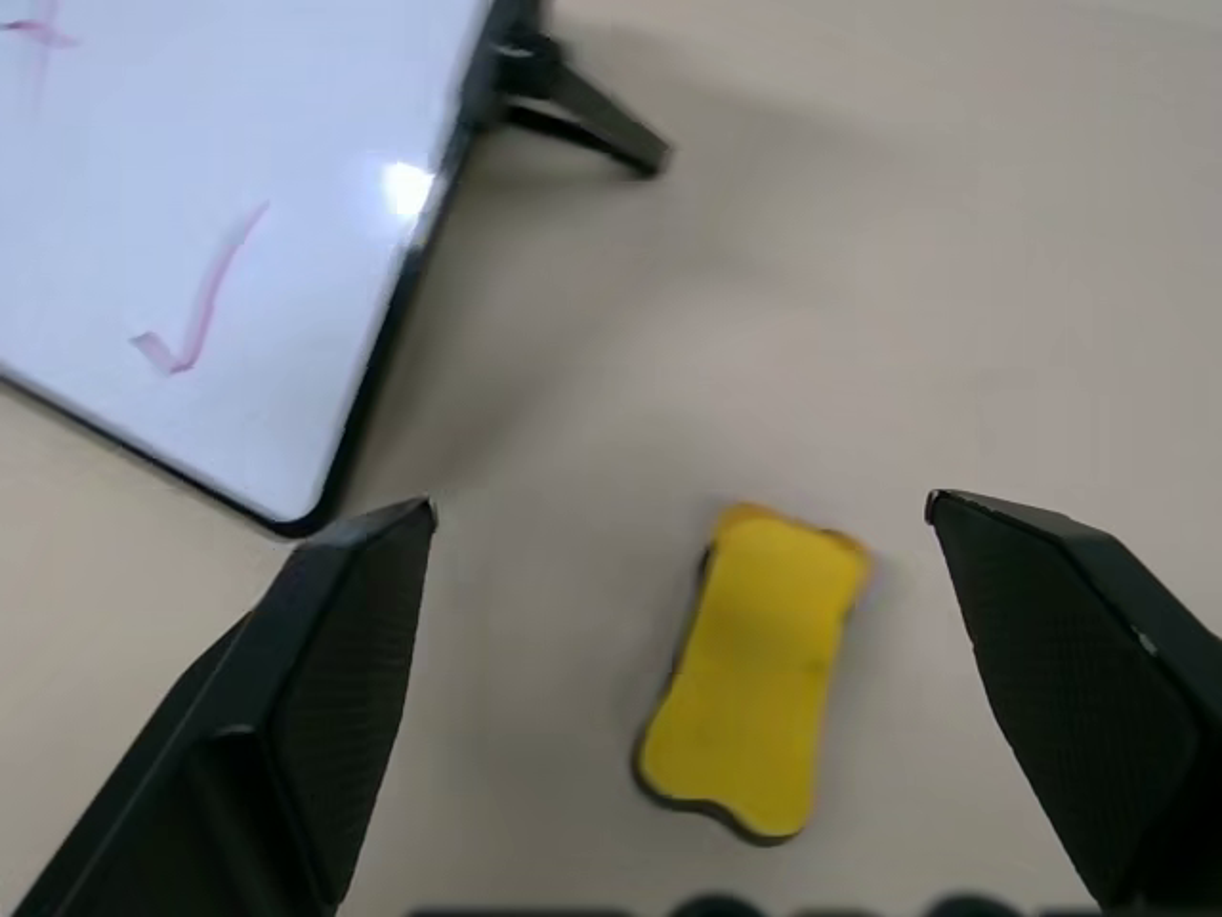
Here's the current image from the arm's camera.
the eraser located at (757, 671) major axis length: 65 mm.
the eraser located at (757, 671) span across: 32 mm.
distance camera to the eraser located at (757, 671): 158 mm.
